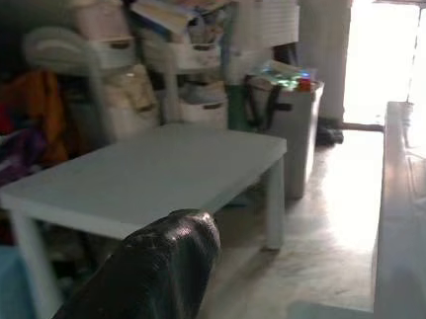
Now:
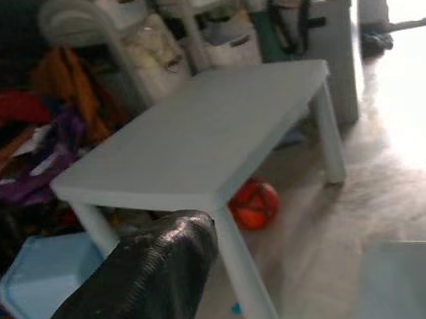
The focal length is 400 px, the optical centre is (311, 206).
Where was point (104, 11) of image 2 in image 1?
[94, 50]
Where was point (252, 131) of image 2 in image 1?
[211, 185]
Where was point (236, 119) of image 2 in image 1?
[197, 171]
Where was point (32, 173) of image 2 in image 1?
out of view
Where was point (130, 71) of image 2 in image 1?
[102, 107]
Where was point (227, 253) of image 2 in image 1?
hidden
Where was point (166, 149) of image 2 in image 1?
[126, 183]
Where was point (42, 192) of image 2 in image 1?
out of view
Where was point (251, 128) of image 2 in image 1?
[210, 182]
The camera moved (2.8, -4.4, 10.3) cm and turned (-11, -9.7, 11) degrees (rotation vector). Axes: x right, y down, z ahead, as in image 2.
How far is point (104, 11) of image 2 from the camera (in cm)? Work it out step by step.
In image 1: (94, 50)
Lens distortion: small
Corrected for the turn = (94, 50) rotated by (11, 9.7, -11) degrees = (128, 11)
Shift in x = 128 - 104 = 24 px
Pixels from centre = 128 - 311 = -183 px
Depth = (focal length × move right - pixels from centre × move ahead) / shift = (400 × 2.8 - (-183) × 10.3) / 24 = (1120 - (-1884.9)) / 24 = 3004.9 / 24 = 125.2 cm
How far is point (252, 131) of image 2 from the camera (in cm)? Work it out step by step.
In image 1: (211, 185)
Lens distortion: small
Corrected for the turn = (211, 185) rotated by (11, 9.7, -11) degrees = (269, 121)
Shift in x = 269 - 252 = 17 px
Pixels from centre = 269 - 311 = -42 px
Depth = (focal length × move right - pixels from centre × move ahead) / shift = (400 × 2.8 - (-42) × 10.3) / 17 = (1120 - (-432.6)) / 17 = 1552.6 / 17 = 91.3 cm
